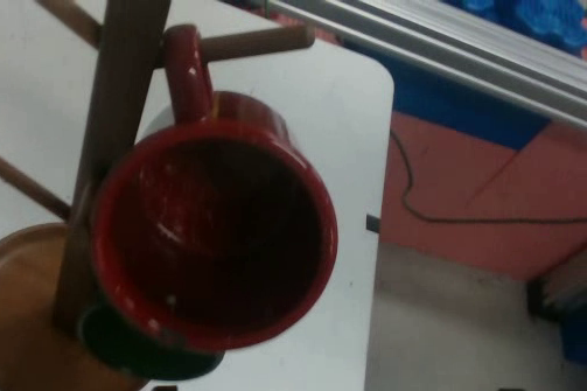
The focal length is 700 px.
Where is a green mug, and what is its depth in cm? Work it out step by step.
Pixel: (146, 351)
Endpoints: (78, 322), (201, 375)
Size in the image = sqrt((201 - 78)^2 + (375 - 322)^2) = 134 px
True size ≈ 8.3 cm
Distance from the camera = focal length * true size / size in the image = 700 * 8.3 / 134 = 43.4 cm
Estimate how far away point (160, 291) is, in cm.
33.6
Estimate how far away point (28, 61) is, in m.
0.622
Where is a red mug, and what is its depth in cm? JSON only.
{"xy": [214, 228], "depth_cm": 37.5}
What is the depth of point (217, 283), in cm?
36.0
